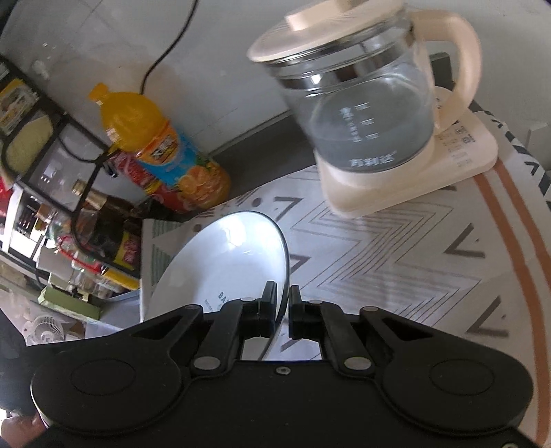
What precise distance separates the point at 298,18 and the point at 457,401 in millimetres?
244

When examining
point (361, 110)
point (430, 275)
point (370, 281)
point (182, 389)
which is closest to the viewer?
point (182, 389)

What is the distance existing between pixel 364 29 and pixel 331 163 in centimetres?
14.8

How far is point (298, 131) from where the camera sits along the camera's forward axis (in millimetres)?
376

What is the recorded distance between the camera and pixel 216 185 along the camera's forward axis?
0.400 meters

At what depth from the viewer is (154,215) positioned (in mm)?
446

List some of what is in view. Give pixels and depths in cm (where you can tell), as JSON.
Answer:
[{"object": "glass kettle", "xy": [365, 103]}, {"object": "white bowl", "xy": [227, 262], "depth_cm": 19.4}, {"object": "orange drink bottle", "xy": [165, 152], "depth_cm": 32.3}]

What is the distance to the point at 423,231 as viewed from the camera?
0.757ft

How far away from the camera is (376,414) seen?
3.9cm

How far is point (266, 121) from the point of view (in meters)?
0.392

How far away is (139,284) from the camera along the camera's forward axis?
0.399m

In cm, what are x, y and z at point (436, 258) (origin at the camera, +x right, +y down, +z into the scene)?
(14.7, 2.8, 21.4)

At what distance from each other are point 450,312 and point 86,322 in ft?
2.615

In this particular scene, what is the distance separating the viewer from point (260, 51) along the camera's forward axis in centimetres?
17.3

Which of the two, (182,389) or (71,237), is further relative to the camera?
(71,237)

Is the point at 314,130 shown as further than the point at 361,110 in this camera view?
Yes

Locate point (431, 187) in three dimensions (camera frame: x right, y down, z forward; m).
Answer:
(0.154, -0.042, 0.232)

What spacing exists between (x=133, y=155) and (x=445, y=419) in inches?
15.98
